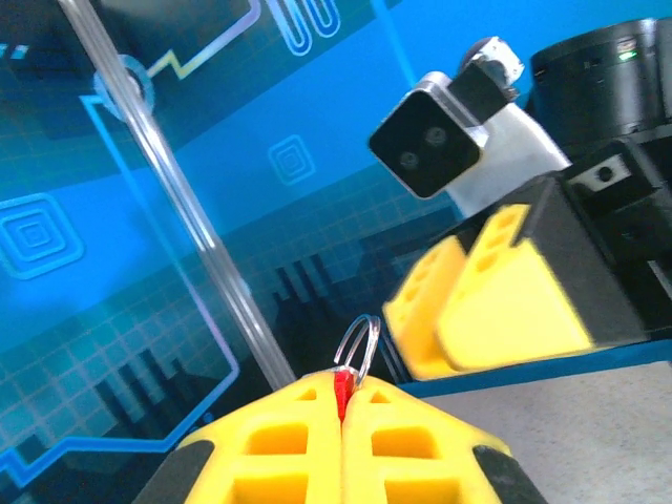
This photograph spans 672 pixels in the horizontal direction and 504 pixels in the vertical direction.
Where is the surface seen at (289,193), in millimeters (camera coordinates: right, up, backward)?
(-85, 105, -749)

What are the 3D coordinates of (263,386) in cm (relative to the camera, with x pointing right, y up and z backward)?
(-15.6, -29.0, -87.3)

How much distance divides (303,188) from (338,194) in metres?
0.067

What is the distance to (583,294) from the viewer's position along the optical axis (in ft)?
0.377

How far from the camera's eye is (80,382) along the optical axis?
0.588 metres

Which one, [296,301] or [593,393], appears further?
[296,301]

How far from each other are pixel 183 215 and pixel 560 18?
704 mm

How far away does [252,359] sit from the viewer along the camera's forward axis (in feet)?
2.866

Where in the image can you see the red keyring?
(342, 386)

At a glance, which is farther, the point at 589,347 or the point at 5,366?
the point at 5,366

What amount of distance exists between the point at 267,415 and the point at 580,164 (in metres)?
0.147

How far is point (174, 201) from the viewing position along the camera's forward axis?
0.815 meters

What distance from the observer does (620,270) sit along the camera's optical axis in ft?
0.473

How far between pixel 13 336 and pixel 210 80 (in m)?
0.500

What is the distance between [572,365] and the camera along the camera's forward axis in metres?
0.623

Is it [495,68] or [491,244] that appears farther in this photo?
[495,68]

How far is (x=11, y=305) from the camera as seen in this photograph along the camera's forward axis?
1.793ft

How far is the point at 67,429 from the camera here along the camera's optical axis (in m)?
0.558
